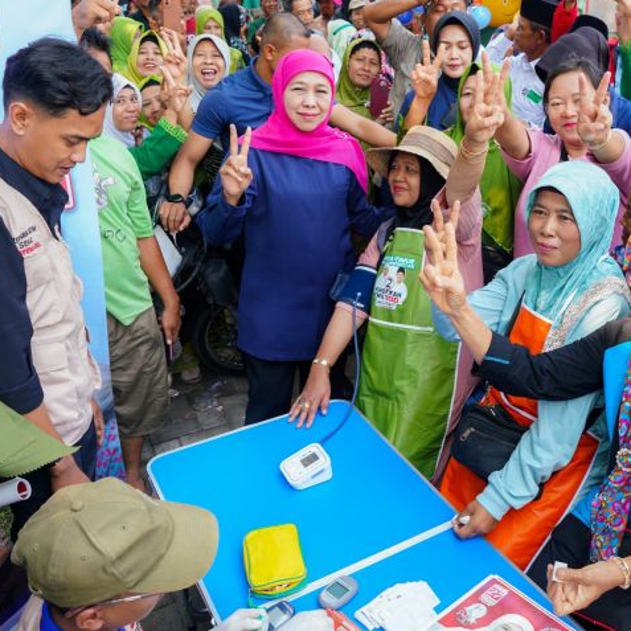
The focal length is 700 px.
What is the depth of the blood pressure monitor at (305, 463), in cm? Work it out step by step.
Edges: (284, 480), (329, 457)
True span ≈ 16.7 cm
Apparent span = √((329 − 284)² + (480 − 457)²) = 51 px
Distance from the camera = focal length × true span ÷ apparent span = 700 × 16.7 ÷ 51 = 229.2 cm
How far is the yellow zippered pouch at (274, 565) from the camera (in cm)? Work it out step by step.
Edges: (262, 527), (278, 596)
True span ≈ 19.3 cm
Apparent span = √((278 − 262)² + (596 − 527)²) = 71 px
Distance from the camera = focal length × true span ÷ apparent span = 700 × 19.3 ÷ 71 = 190.3 cm
